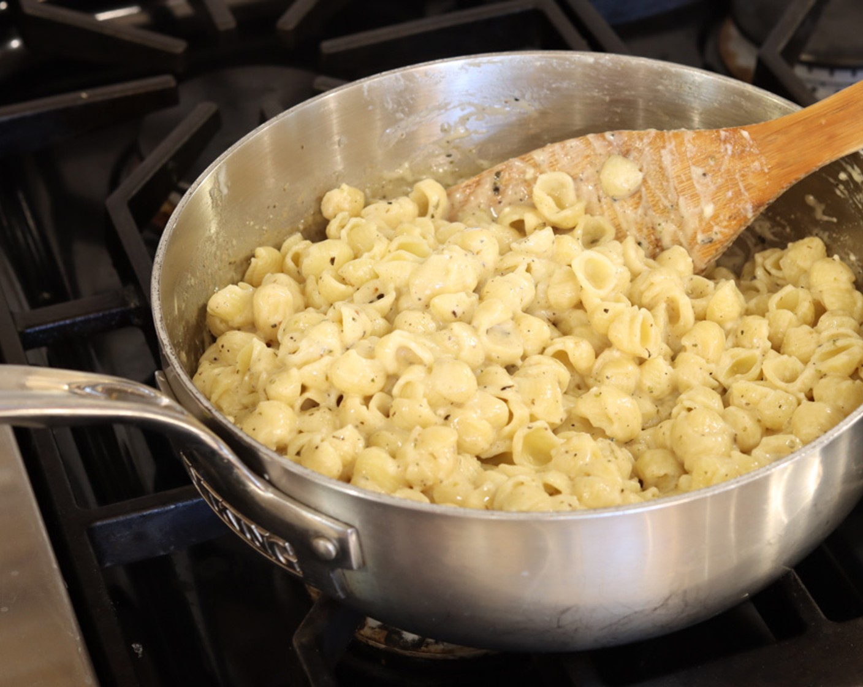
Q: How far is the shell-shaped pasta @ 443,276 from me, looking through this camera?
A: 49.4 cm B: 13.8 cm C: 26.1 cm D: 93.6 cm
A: A
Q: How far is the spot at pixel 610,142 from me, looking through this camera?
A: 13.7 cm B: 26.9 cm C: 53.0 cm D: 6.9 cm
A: C
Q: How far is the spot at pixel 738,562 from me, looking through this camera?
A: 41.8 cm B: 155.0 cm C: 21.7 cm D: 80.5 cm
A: A
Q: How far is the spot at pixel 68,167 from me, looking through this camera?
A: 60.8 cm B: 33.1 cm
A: A
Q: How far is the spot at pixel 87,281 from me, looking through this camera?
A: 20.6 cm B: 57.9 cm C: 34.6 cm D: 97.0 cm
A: B
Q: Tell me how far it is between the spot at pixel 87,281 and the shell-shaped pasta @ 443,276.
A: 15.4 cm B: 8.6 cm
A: A
